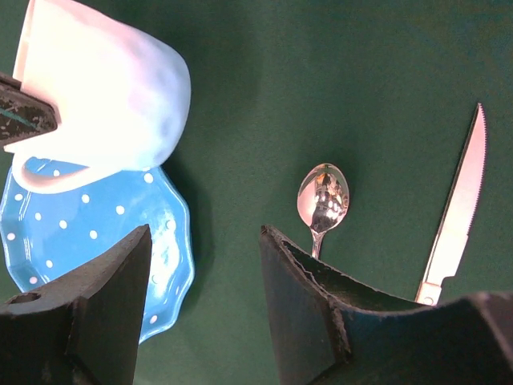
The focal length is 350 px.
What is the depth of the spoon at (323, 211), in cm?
24.5
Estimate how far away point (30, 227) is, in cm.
33.2
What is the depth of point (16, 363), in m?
0.052
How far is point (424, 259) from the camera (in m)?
0.237
